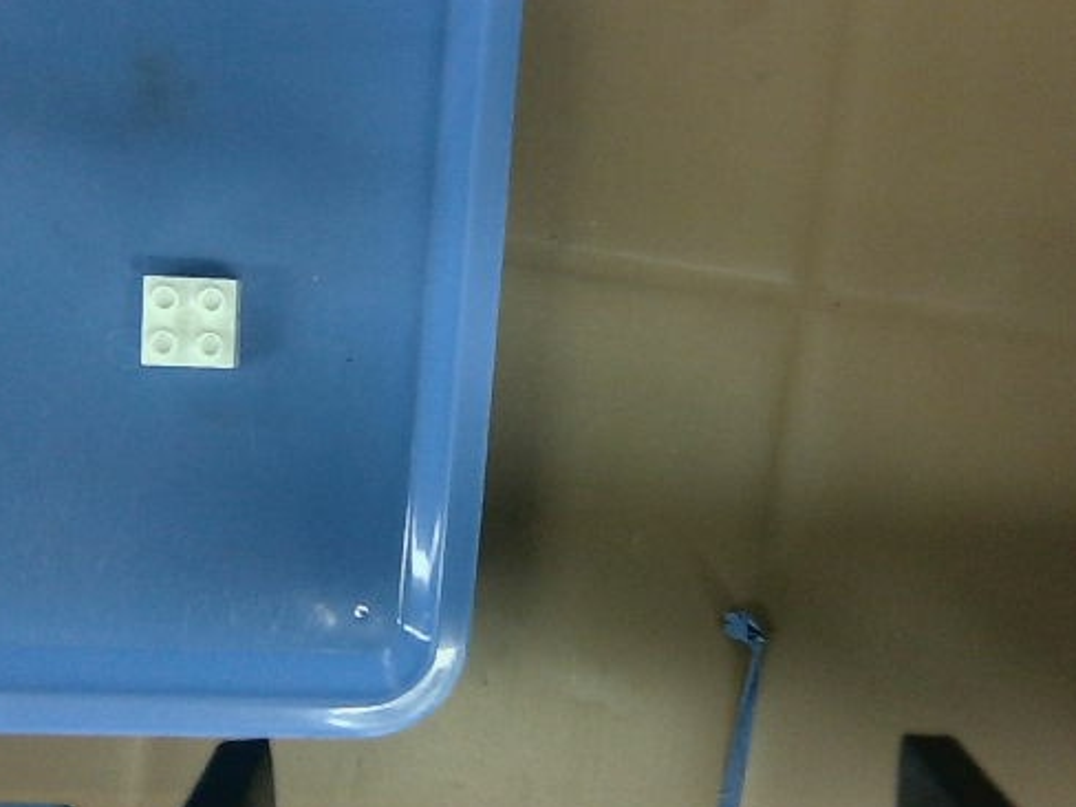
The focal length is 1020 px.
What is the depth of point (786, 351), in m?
0.441
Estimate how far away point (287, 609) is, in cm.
41.3
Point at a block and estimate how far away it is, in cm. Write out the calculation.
Pixel: (188, 311)
Opposite edges: (141, 320), (236, 323)
Apparent span = sqrt((236 - 141)^2 + (323 - 320)^2) = 95 px
Physical span: about 3.5 cm
Depth = focal length * physical span / apparent span = 1020 * 3.5 / 95 = 37.6 cm
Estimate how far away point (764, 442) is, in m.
0.443
